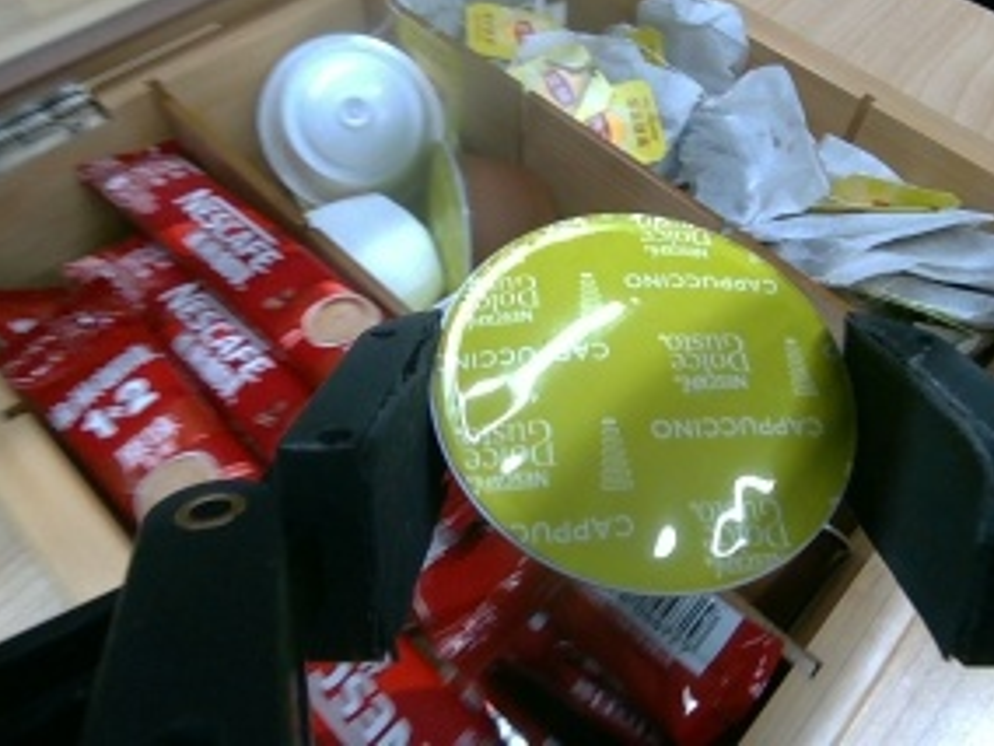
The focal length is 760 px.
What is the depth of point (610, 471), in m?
0.076
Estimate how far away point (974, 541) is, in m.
0.067
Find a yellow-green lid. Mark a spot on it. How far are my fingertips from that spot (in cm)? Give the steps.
Where the fingertips would meet: at (631, 376), depth ≈ 11.4 cm
Yellow-green lid: at (645, 415), depth ≈ 8.0 cm
Forward = object depth - fingertip depth = 8.0 - 11.4 = -3.4 cm
Right of the fingertips ≈ -0.1 cm
Down from the fingertips ≈ 0.2 cm
Distance = sqrt(forward^2 + right^2 + down^2) = sqrt((-3.4)^2 + (-0.1)^2 + 0.2^2) = 3.4 cm
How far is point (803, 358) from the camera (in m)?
0.087
